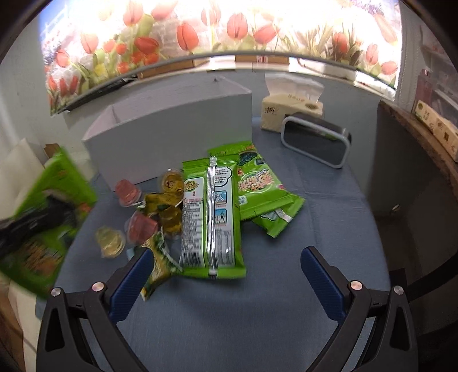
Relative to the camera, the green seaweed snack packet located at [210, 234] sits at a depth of 19.3 centimetres.
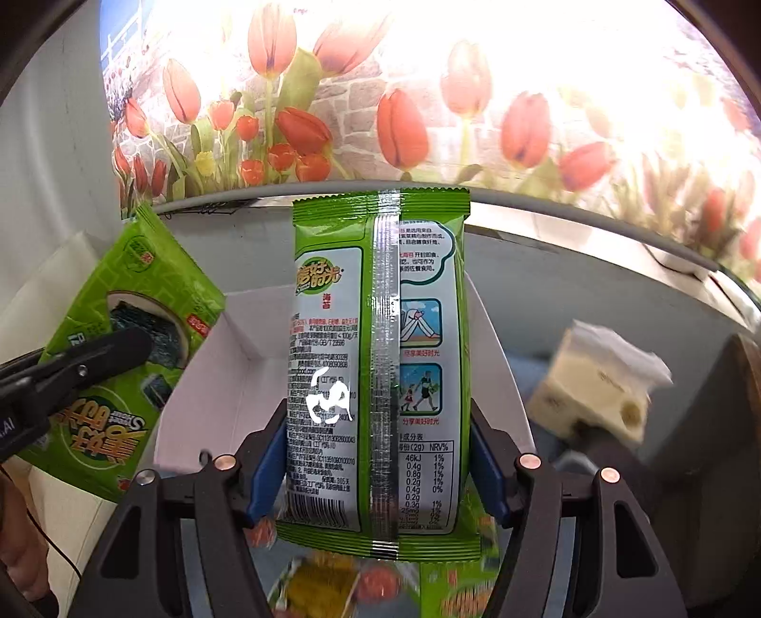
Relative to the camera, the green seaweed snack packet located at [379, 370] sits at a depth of 9.4 centimetres.
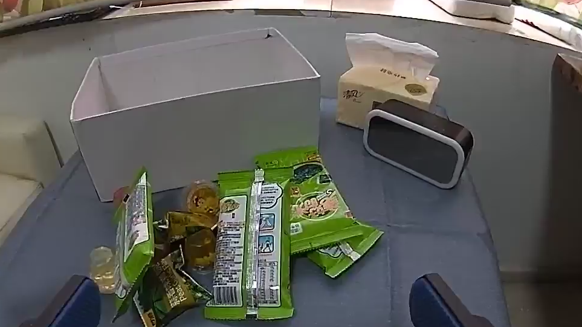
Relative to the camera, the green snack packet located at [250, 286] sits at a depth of 30.9 centimetres.
